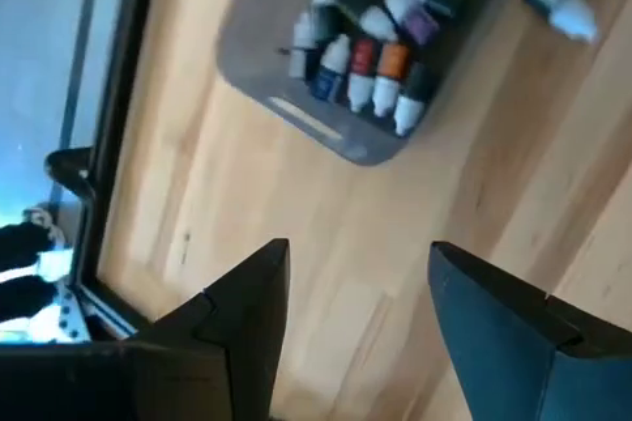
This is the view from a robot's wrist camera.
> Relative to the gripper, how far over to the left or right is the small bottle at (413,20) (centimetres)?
4.4 right
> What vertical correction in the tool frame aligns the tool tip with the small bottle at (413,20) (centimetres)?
6.5 up
